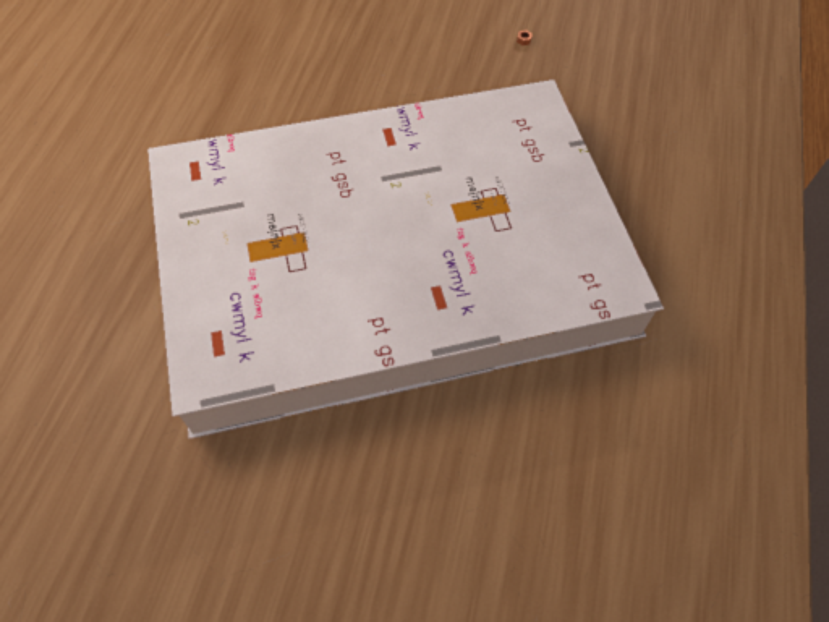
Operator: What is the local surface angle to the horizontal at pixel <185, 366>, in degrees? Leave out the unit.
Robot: 0
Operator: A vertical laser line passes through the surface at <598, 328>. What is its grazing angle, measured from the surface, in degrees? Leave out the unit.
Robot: 1
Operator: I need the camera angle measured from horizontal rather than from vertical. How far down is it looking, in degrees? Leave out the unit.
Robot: 60
